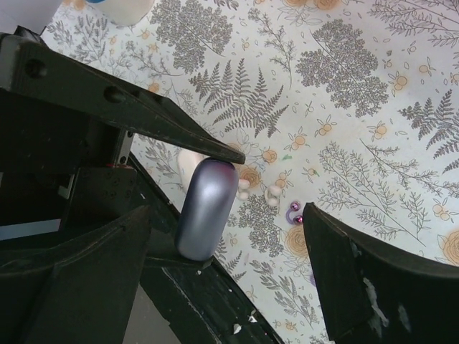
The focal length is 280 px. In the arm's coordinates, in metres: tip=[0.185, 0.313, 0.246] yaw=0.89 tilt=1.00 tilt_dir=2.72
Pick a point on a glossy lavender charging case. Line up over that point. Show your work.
Glossy lavender charging case: pixel (212, 189)
Where the gripper would land: (295, 202)
Gap right in the picture ≈ -0.011 m
Gap up in the picture ≈ 0.012 m
Picture right, in the arm's axes = (cos(yaw), sin(yaw)) = (cos(0.89), sin(0.89)) = (0.629, 0.777)
Picture up, in the arm's axes = (-sin(yaw), cos(yaw)) = (-0.777, 0.629)
Move = gap right · picture right + gap up · picture up = -0.011 · (0.629, 0.777) + 0.012 · (-0.777, 0.629) = (-0.016, -0.001) m
Target = tip + move = (0.185, 0.313) + (-0.016, -0.001) = (0.169, 0.312) m
Length of the move = √((-0.016)² + (-0.001)²) = 0.016 m
Lined up already (within 0.02 m)? 0.016 < 0.02, so yes
